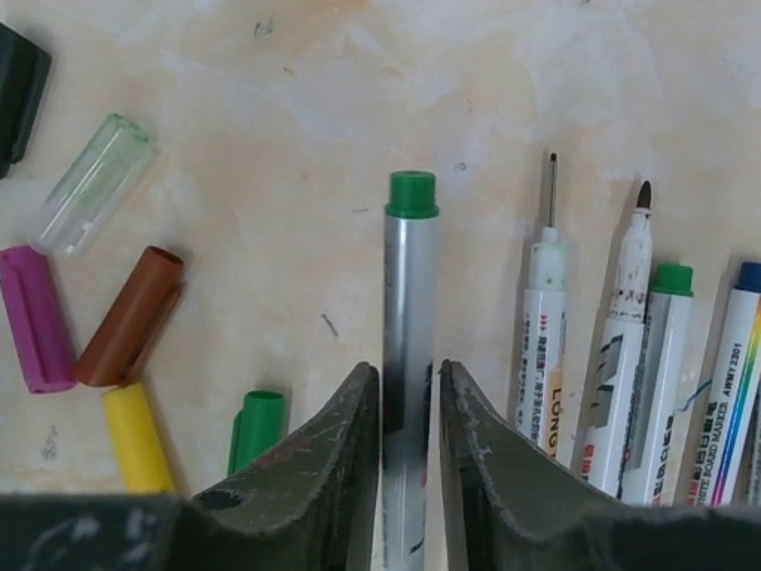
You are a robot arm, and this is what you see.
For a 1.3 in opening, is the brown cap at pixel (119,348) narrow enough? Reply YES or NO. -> YES
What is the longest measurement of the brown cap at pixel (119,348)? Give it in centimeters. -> around 4.1 cm
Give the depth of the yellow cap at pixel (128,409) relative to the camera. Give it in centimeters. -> Around 17.5 cm.
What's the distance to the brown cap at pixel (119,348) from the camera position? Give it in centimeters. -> The brown cap at pixel (119,348) sits about 17.3 cm away.
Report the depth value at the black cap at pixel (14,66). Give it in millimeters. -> Roughly 171 mm.
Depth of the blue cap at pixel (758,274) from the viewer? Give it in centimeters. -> 16.1 cm from the camera.
